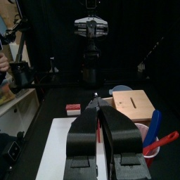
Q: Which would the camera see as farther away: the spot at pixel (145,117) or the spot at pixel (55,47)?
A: The spot at pixel (55,47)
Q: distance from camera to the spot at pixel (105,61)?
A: ~0.924 m
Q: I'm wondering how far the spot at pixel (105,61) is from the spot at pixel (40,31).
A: ~0.540 m
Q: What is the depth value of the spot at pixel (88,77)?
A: ~0.654 m
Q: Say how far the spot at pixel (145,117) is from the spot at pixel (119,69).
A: ~0.556 m
